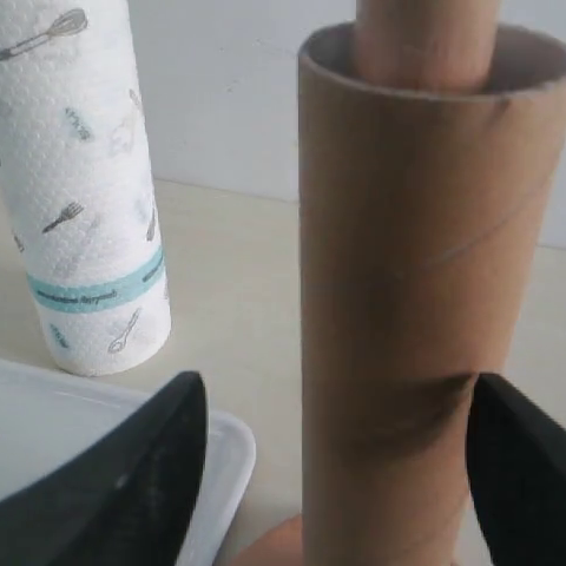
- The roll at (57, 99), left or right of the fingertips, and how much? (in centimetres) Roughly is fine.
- The TCP must translate sideways to align with the roll at (57, 99), by 13 centimetres left.
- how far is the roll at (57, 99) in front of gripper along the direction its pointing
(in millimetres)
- Along the gripper's pointing direction, the roll at (57, 99) lies ahead of the fingertips by 184 millimetres.
